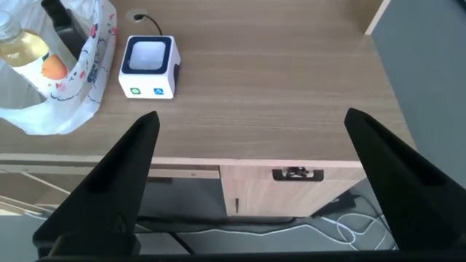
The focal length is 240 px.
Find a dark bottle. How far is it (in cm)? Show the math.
Pixel: (67, 26)
Endpoints: (57, 31), (75, 19)
Span in the image = √((75 - 57)² + (31 - 19)²) = 22 px
Real span ≈ 4.1 cm
Depth = focal length × real span / span in the image = 240 × 4.1 / 22 = 44.7 cm
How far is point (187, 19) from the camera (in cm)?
60.5
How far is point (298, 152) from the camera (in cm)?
41.7
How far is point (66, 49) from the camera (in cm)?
51.1
